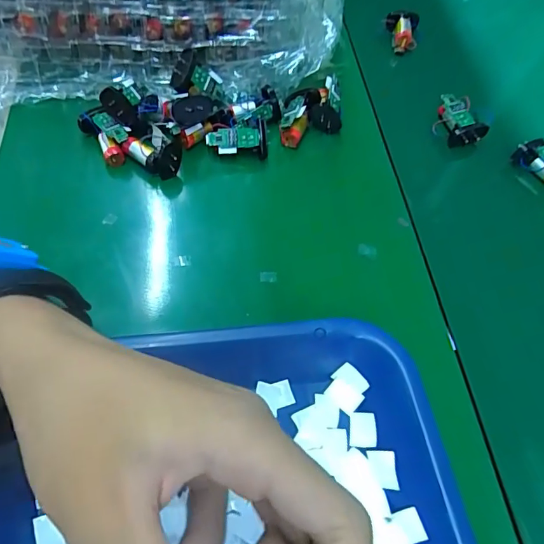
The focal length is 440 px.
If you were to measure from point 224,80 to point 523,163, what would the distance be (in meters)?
0.269

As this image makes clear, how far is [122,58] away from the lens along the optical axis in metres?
0.376

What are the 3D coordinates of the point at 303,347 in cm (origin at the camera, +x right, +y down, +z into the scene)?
(1.8, 4.7, 28.5)

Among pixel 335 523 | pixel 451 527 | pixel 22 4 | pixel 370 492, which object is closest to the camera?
pixel 335 523

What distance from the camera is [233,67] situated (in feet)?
1.271

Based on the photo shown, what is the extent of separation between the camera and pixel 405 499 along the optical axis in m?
0.256

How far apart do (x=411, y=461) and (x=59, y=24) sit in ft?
1.460

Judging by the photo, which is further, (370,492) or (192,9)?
(192,9)

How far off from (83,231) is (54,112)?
5.22 inches

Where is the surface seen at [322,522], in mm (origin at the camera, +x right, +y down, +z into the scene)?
(13, 71, 130)

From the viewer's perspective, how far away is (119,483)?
0.125m

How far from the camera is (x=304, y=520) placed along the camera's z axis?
0.426ft

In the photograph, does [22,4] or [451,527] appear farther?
[22,4]

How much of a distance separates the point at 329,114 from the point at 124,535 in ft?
1.200

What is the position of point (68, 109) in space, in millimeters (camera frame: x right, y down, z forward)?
(-188, -150, 385)

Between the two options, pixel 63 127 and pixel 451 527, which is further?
pixel 63 127

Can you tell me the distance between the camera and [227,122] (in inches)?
14.87

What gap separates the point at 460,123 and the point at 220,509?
1.262ft

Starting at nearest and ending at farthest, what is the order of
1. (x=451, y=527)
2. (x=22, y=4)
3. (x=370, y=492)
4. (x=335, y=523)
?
(x=335, y=523), (x=451, y=527), (x=370, y=492), (x=22, y=4)

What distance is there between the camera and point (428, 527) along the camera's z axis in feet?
0.804

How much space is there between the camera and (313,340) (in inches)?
11.04

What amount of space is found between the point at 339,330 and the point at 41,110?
32.5cm

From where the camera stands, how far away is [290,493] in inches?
5.05
